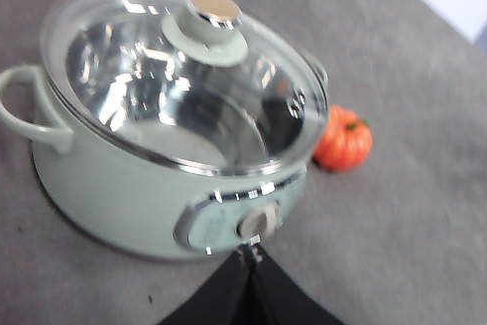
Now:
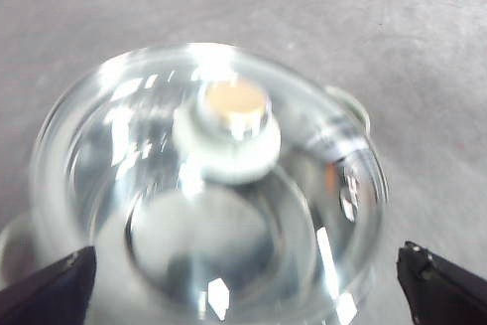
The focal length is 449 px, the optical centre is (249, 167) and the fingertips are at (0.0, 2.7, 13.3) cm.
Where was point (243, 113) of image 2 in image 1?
[219, 16]
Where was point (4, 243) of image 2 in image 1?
[8, 80]
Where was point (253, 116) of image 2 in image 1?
[227, 19]
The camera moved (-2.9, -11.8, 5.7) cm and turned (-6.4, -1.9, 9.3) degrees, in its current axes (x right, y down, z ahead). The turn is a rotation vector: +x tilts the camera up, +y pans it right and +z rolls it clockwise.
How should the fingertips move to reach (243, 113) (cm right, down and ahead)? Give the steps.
In image 1: (219, 16)
Lens distortion: small
Without the rotation = (219, 16) rotated by (6.4, 1.9, -9.3) degrees = (204, -35)
Shift in y = -35 − 113 = -148 px
Pixels from centre = -35 − 167 = -202 px
Depth = (focal length × move down − pixels from centre × move ahead) / shift = (449 × (-11.8) − (-202) × 5.7) / (-148) = (-5298.2 − (-1151.4)) / (-148) = -4146.8 / (-148) = 28.0 cm
Right of the camera = (x − centre x) × depth / focal length = (243 − 249) × 28.0 / 449 = -0.4 cm
Down from the camera = (y − centre y) × depth / focal length = (113 − 167) × 28.0 / 449 = -3.4 cm
Offset = (right, down, depth) − fingertips = (-0.4, -3.4, 28.0) − (0.0, 2.7, 13.3) = (-0.4, -6.1, 14.7) cm
Between the fingers? no
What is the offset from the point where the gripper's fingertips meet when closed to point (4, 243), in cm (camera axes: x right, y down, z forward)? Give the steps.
In image 1: (8, 80)
Lens distortion: small
Without the rotation = (8, 80) rotated by (6.4, 1.9, -9.3) degrees = (7, 69)
Shift in y = 69 − 243 = -174 px
Pixels from centre = 69 − 167 = -98 px
Depth = (focal length × move down − pixels from centre × move ahead) / shift = (449 × (-11.8) − (-98) × 5.7) / (-174) = (-5298.2 − (-558.6)) / (-174) = -4739.6 / (-174) = 27.2 cm
Right of the camera = (x − centre x) × depth / focal length = (4 − 249) × 27.2 / 449 = -14.8 cm
Down from the camera = (y − centre y) × depth / focal length = (243 − 167) × 27.2 / 449 = 4.6 cm
Offset = (right, down, depth) − fingertips = (-14.8, 4.6, 27.2) − (0.0, 2.7, 13.3) = (-14.8, 1.9, 13.9) cm
Between the fingers? no
